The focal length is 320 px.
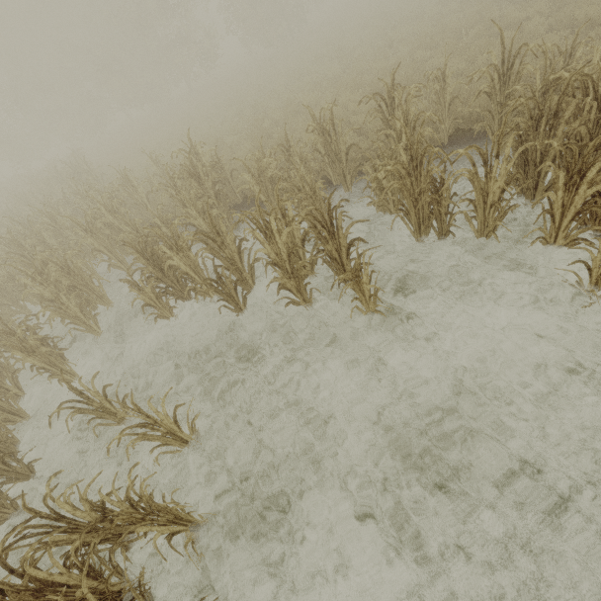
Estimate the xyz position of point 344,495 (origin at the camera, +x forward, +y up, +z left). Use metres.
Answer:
(3.49, -2.13, -0.48)

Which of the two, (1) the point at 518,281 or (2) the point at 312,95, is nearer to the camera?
(1) the point at 518,281

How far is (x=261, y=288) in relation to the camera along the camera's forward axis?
6.13 meters

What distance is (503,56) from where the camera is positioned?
492cm

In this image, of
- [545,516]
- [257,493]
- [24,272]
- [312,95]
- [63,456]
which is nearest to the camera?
[545,516]

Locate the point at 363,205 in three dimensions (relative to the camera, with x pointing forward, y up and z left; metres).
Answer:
(6.66, 2.01, -1.32)

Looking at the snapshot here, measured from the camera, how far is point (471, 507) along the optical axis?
10.1 ft

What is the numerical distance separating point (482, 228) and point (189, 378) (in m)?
5.11

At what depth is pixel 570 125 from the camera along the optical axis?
3.94 metres

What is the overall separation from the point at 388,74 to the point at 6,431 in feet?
40.7

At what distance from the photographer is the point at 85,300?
7.26 metres

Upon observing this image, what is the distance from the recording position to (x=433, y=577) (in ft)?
9.42

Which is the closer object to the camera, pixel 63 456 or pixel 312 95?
pixel 63 456

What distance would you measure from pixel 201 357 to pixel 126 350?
1.99 metres

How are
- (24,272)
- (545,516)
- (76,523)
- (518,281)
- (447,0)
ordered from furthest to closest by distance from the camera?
(447,0) > (24,272) > (518,281) > (76,523) > (545,516)

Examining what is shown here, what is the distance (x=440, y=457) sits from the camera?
135 inches

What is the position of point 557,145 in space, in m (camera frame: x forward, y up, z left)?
(3.50, 1.71, -2.82)

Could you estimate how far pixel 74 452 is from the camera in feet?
16.8

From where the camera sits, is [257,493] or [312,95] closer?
[257,493]

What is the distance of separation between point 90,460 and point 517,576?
5550mm

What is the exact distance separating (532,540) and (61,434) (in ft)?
22.0

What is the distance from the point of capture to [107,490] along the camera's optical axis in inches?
176

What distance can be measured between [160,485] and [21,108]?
101 ft
